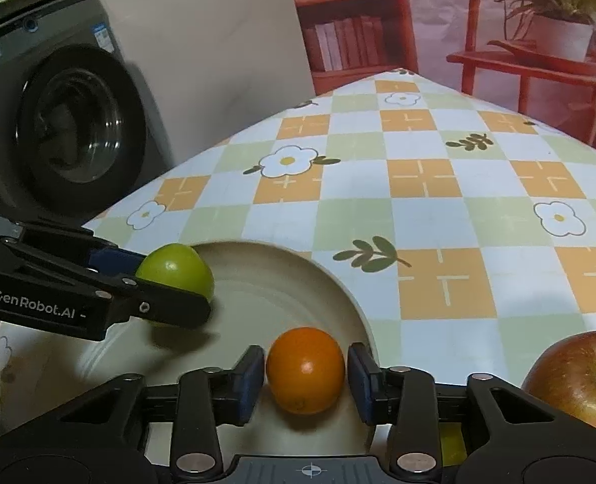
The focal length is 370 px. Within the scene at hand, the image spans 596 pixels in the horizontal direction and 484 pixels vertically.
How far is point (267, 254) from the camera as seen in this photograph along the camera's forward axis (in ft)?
0.72

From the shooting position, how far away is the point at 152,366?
0.20 meters

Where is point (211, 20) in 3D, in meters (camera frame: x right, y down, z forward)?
(-0.249, -0.638, 0.922)

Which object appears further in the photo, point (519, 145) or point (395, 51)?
point (395, 51)

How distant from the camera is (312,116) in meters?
0.41

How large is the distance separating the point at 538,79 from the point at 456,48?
0.19 meters

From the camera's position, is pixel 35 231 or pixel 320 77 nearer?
pixel 35 231

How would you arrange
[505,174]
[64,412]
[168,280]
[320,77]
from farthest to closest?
[320,77] > [505,174] > [168,280] > [64,412]

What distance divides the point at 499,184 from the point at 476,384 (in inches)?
9.08

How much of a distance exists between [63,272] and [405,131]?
1.051ft

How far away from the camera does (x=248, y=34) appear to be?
93.9cm

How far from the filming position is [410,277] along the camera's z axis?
0.22 meters

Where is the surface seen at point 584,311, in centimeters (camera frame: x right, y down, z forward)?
(16.7, 3.8, 16.9)

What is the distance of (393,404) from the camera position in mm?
92

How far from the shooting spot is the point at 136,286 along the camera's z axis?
159mm

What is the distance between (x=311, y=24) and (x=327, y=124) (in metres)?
0.38

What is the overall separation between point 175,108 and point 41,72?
19.83 inches

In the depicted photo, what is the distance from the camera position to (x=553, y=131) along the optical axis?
1.050 ft

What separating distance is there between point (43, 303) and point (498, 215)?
27.2 centimetres

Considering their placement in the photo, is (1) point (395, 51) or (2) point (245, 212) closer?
(2) point (245, 212)

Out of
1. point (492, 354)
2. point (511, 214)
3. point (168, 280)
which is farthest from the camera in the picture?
point (511, 214)

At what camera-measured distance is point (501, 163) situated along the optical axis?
0.932 ft

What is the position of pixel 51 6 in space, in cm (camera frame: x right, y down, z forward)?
(-67.9, -66.1, 71.2)
